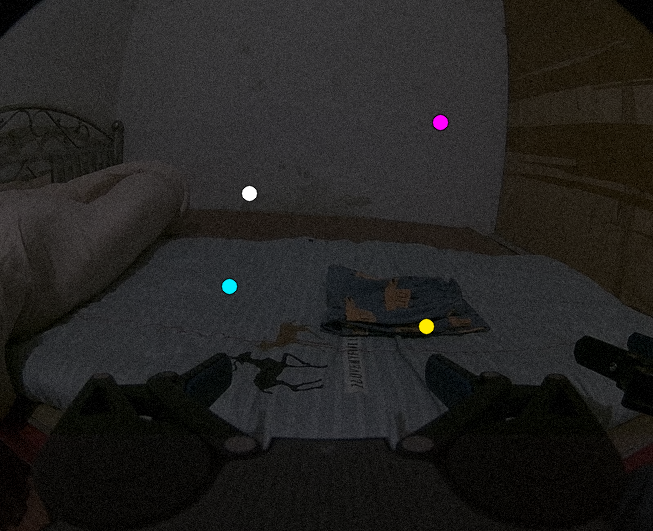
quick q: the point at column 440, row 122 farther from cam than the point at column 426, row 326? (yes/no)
Yes.
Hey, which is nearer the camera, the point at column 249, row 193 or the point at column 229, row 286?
point at column 229, row 286
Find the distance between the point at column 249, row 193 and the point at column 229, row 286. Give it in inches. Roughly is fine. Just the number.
46
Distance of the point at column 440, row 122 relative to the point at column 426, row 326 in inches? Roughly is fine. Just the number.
55
